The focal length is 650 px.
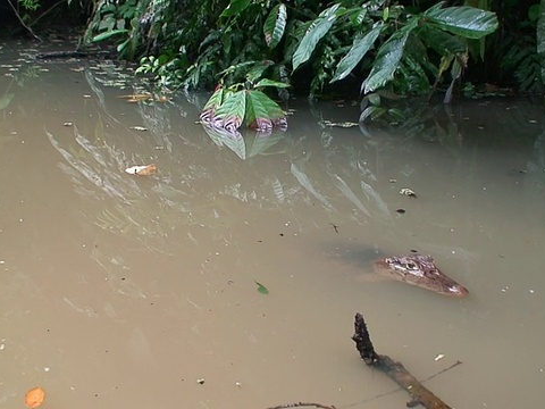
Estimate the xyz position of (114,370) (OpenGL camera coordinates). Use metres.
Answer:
(-0.28, -0.29, -1.15)

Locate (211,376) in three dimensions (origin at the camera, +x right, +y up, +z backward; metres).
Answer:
(-0.11, -0.30, -1.14)

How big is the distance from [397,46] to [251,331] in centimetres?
133

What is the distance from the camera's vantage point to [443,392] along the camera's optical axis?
111cm

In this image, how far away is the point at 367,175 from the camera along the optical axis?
88.6 inches

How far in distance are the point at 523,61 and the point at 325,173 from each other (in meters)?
2.07

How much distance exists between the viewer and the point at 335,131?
288 cm

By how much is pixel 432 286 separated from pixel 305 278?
0.28m

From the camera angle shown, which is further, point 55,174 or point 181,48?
point 181,48

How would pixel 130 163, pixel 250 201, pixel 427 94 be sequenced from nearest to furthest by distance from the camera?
1. pixel 250 201
2. pixel 130 163
3. pixel 427 94

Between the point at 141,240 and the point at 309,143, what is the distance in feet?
3.79

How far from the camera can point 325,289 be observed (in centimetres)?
144

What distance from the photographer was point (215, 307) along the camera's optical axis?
1360 millimetres

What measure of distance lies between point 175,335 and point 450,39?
1534 millimetres

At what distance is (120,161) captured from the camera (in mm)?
2343

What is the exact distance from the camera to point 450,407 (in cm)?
106

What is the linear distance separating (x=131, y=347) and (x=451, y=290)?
2.27ft

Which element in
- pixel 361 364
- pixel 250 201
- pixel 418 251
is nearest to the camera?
pixel 361 364

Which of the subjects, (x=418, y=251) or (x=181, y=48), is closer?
(x=418, y=251)

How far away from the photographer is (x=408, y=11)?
304cm

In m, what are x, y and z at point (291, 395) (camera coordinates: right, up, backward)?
(0.03, -0.32, -1.08)

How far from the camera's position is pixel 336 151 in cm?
256

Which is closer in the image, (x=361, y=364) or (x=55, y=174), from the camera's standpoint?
(x=361, y=364)
